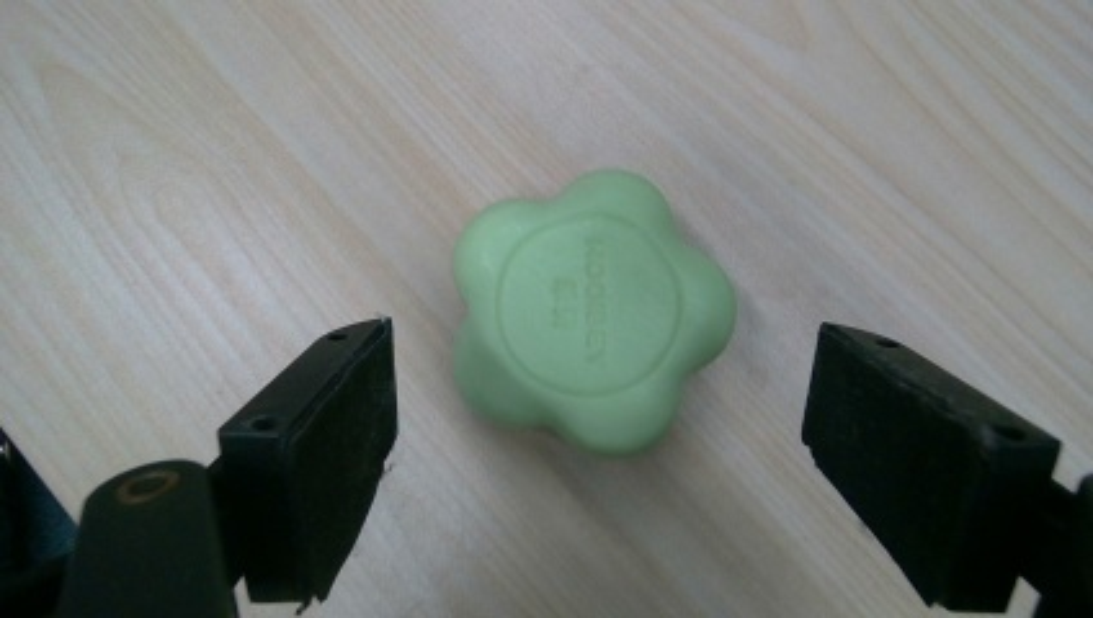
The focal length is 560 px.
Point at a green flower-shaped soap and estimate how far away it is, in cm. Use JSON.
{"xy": [601, 302], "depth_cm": 11.9}
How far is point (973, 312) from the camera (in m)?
0.16
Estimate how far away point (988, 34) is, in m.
0.16
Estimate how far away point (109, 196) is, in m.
0.16
